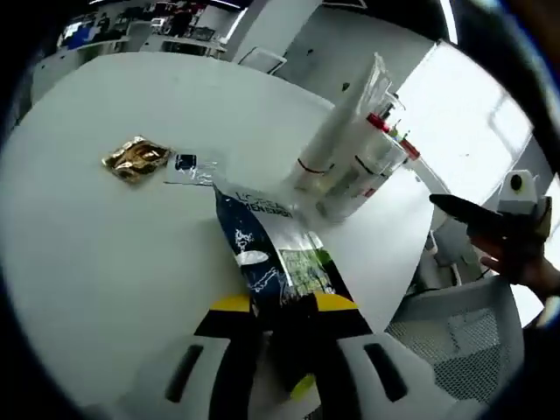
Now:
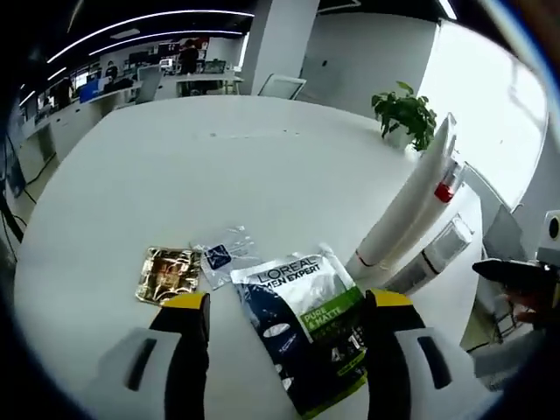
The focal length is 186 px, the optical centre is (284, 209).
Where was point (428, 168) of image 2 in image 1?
[356, 85]
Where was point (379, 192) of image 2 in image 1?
hidden
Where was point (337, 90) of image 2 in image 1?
[315, 78]
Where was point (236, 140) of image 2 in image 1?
[212, 87]
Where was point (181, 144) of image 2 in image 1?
[164, 82]
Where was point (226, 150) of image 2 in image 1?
[202, 90]
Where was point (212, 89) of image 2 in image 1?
[193, 55]
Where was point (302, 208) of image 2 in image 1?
[257, 135]
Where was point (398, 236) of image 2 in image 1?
[334, 141]
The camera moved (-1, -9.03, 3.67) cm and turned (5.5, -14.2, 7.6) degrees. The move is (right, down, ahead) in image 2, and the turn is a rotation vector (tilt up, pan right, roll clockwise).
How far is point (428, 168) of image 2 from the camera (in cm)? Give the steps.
In image 1: (356, 85)
Lens distortion: too large to triangulate
Estimated depth ≈ 9.6 cm
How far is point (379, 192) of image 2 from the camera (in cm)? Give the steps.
In image 1: hidden, so can't triangulate
Estimated depth ≈ 35.5 cm
